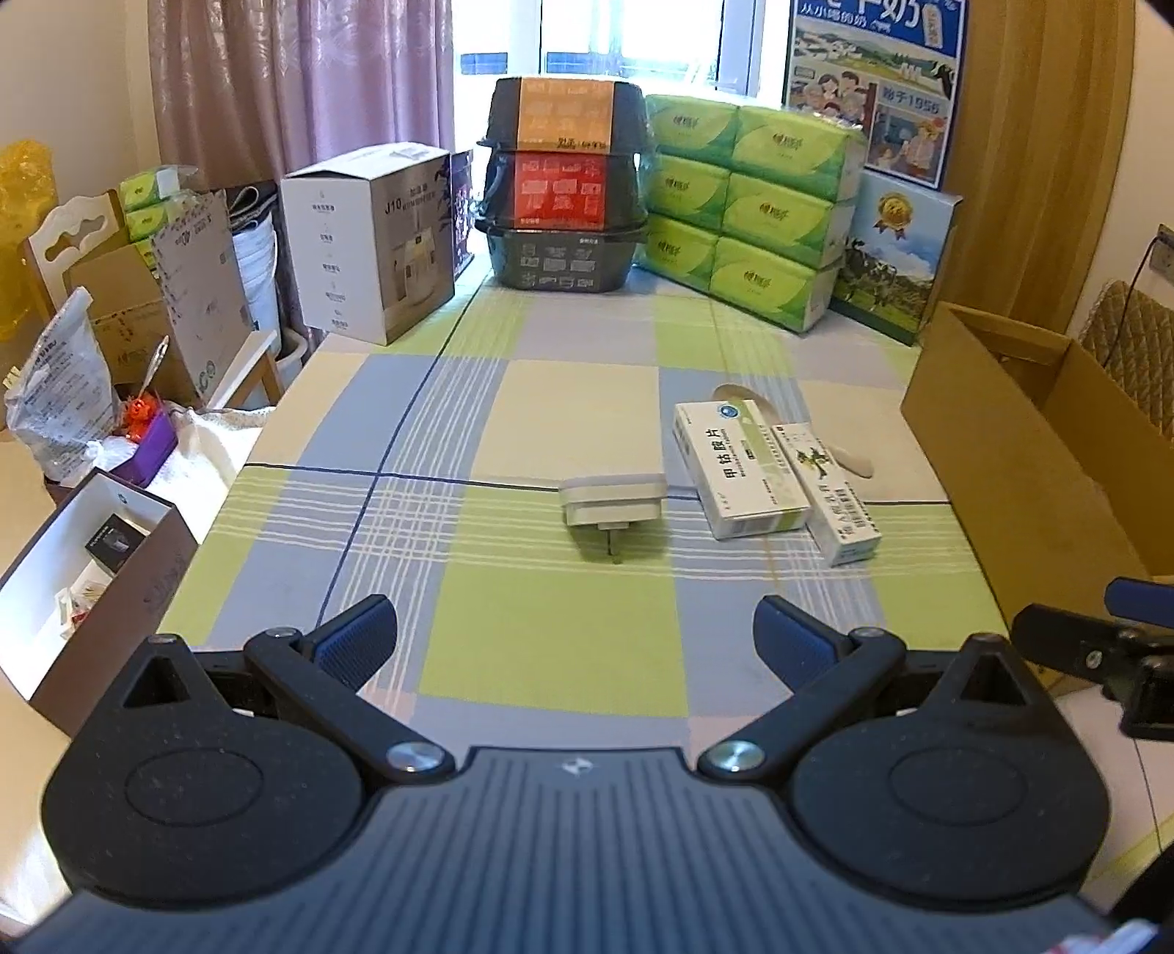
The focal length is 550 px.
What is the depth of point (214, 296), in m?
1.00
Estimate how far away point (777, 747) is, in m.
0.06
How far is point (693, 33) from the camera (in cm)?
130.7
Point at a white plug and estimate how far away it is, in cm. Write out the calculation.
Pixel: (613, 501)
Edge pixels: (565, 519), (659, 516)
Apparent size = sqrt((659 - 565)**2 + (519 - 516)**2) = 94 px
True size ~ 5.7 cm
Depth = focal length * true size / apparent size = 550 * 5.7 / 94 = 33.4 cm
